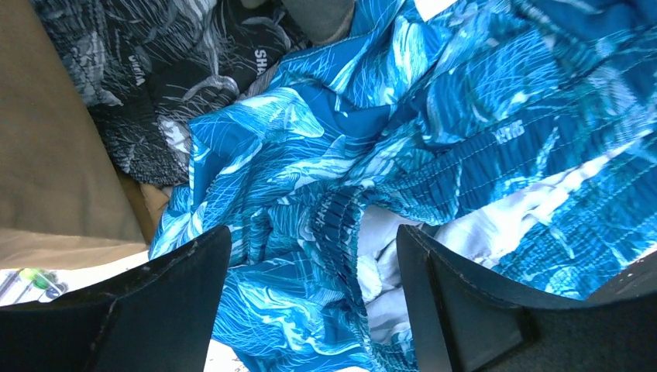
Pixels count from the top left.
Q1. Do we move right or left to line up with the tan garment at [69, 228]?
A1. Left

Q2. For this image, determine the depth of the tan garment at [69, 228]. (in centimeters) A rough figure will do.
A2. Around 16 cm

